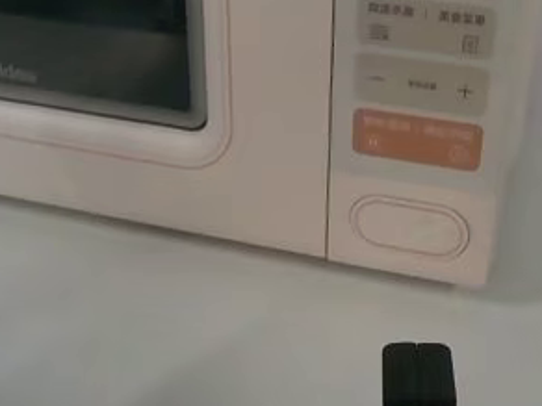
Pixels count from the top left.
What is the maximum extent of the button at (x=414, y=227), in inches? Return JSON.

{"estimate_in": 2.3}

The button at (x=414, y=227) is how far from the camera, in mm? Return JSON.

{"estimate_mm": 350}

